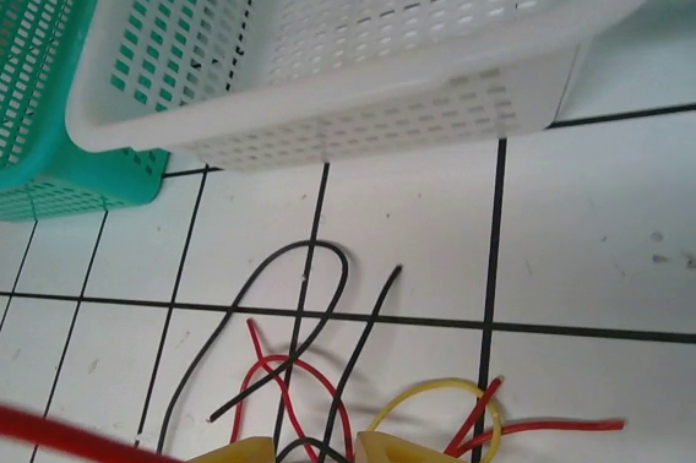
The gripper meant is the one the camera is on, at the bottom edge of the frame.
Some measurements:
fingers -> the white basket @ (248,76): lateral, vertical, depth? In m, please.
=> 0.042 meters left, then 0.051 meters up, then 0.299 meters forward.
